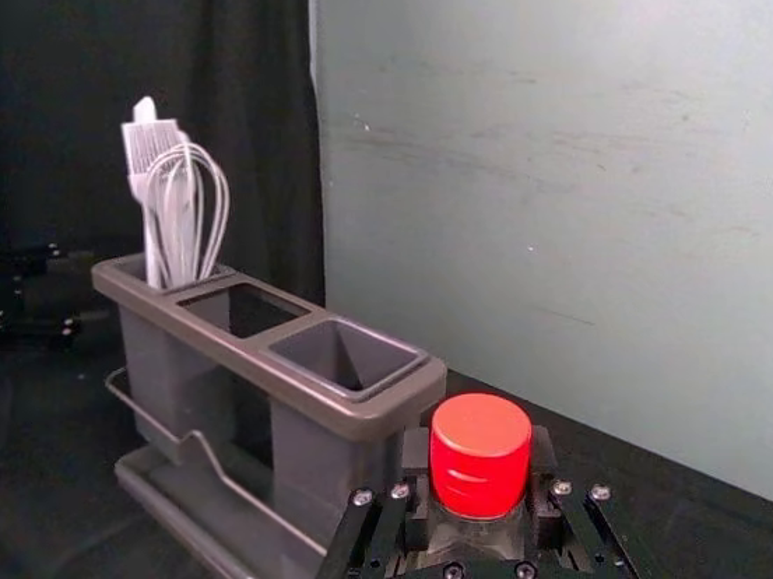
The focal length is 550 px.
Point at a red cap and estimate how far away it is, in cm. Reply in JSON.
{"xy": [481, 435], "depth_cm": 12.9}
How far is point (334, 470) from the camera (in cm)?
24.3
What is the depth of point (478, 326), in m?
0.896
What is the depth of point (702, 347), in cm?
70.1
